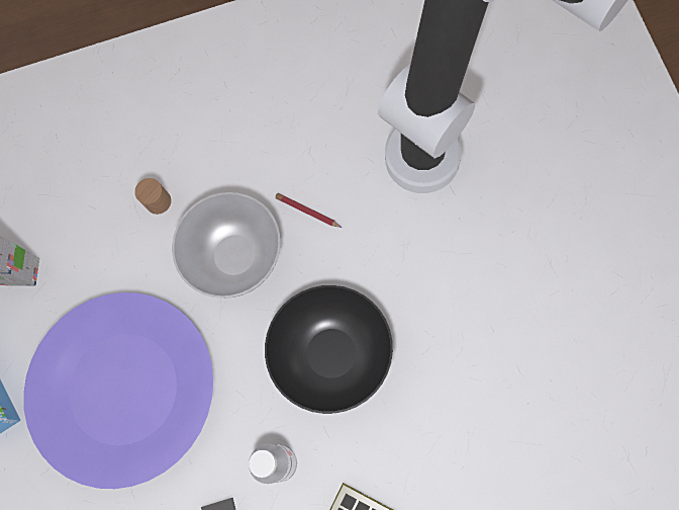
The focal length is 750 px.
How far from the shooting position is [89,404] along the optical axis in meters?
1.018

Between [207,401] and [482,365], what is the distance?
368 millimetres

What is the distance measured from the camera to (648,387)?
97.1cm

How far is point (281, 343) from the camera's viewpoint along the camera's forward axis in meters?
1.000

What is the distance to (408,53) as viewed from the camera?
1127 millimetres

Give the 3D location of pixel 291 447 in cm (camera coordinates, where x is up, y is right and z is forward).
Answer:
(-25.4, -6.3, 98.6)

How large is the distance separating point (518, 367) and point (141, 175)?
605 mm

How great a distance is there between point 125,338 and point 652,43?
2.863ft

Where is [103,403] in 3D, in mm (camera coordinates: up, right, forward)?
(-201, -321, 1017)

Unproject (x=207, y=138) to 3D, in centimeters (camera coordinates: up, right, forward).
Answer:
(17.4, -19.7, 111.5)

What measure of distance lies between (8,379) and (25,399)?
0.053 m

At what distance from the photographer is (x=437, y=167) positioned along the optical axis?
3.403ft

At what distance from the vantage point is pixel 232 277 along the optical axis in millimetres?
1049

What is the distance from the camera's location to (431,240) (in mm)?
1046

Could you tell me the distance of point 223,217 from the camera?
105.9cm

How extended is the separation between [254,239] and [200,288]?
0.109 metres

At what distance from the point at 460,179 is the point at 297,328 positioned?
1.028 feet

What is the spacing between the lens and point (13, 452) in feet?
3.321
